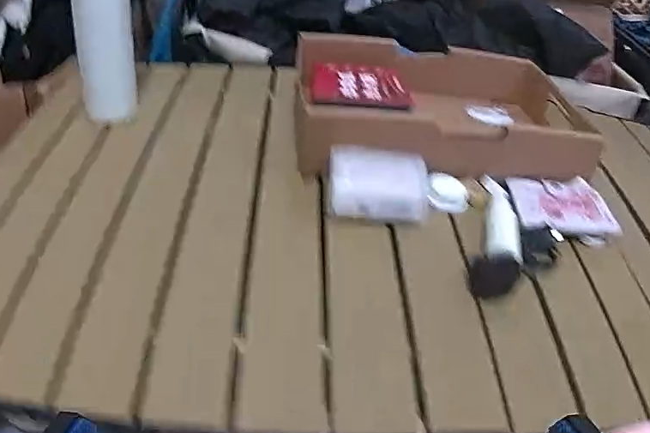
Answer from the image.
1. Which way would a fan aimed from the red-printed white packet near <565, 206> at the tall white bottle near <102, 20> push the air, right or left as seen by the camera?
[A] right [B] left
[B]
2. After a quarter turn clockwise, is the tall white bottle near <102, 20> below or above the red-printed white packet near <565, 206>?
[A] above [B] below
[A]
